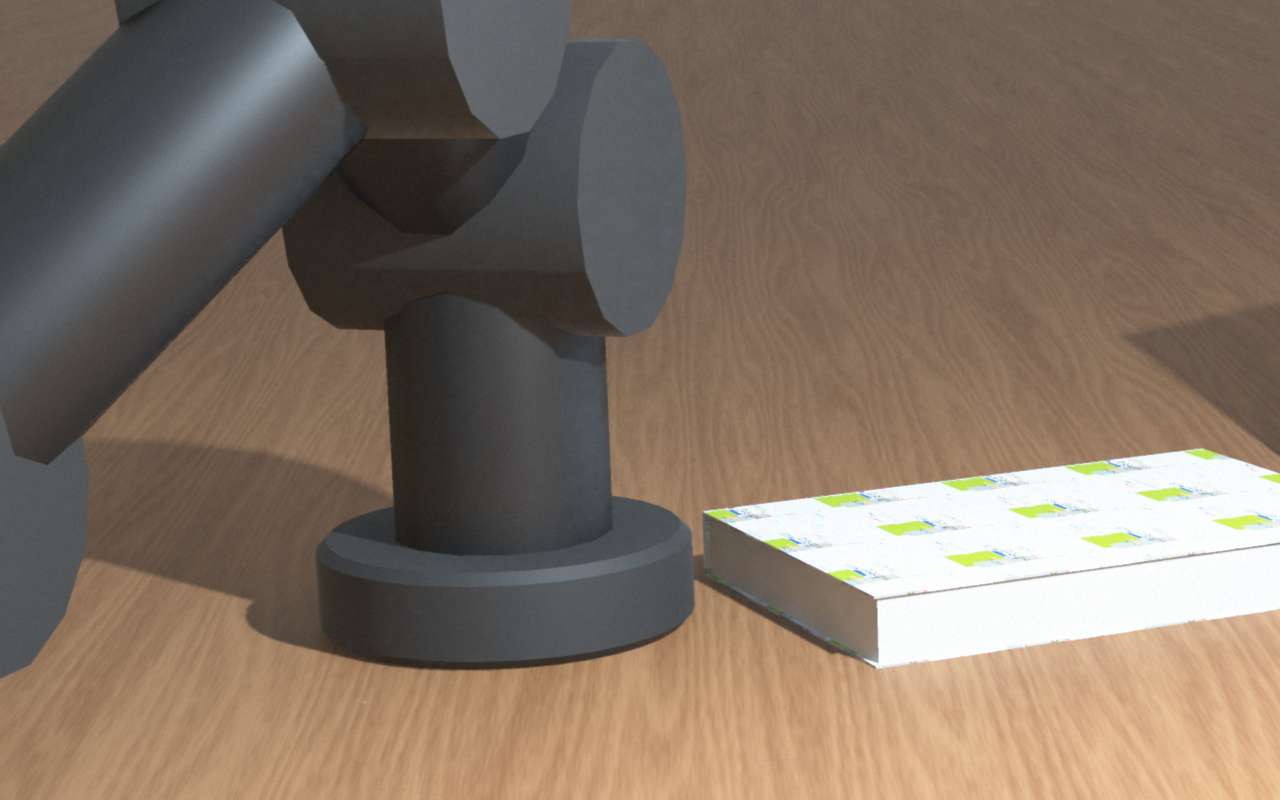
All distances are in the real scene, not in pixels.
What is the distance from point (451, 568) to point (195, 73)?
219mm

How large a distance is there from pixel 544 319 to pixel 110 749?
21.5cm

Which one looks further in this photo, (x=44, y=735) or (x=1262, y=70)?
(x=1262, y=70)

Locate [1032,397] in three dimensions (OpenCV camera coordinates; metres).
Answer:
(0.194, -0.001, 1.567)

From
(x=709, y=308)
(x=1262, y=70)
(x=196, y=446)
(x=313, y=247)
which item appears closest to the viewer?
(x=313, y=247)

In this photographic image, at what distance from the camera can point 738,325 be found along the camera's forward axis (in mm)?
1815

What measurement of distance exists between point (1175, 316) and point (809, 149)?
943mm

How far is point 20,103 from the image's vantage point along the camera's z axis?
3.45 meters

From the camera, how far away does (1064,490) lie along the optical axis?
1.24 m

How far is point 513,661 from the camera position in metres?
1.11

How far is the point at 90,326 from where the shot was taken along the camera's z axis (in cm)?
96.9

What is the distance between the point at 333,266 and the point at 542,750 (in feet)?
0.68

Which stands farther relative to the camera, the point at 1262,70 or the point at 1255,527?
the point at 1262,70

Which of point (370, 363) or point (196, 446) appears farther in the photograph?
point (370, 363)

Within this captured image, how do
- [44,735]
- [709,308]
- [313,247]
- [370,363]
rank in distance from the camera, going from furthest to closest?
[709,308]
[370,363]
[313,247]
[44,735]

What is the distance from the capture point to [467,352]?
1116mm

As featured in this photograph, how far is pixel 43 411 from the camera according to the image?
3.177 feet

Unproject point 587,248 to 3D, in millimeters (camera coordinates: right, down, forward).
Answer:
(-18, -52, 1085)

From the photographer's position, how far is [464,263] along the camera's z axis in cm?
110.0

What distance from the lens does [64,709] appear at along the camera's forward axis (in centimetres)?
108.1

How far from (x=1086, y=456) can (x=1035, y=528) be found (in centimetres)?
25.4

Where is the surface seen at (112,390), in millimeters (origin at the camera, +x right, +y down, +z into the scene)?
(-165, -3, 989)

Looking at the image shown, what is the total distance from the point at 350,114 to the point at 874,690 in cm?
26.1
